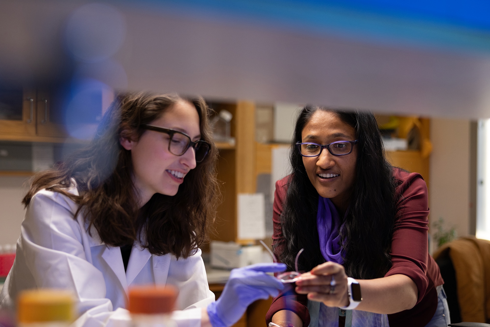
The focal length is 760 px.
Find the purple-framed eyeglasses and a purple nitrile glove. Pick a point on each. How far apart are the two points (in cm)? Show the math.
Purple-framed eyeglasses: pixel (330, 147), depth ~ 185.3 cm
Purple nitrile glove: pixel (244, 293), depth ~ 137.7 cm
Gap across the image ~ 37.3 cm
Depth gap = 185.3 - 137.7 = 47.6 cm
Distance = sqrt(gap across the image**2 + depth gap**2) = sqrt(37.3**2 + 47.6**2) = 60.5 cm
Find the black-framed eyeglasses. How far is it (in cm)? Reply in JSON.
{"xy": [182, 142], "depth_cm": 164.2}
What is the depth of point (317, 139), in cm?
186.7
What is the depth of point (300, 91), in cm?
106.5
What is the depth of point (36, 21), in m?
0.889
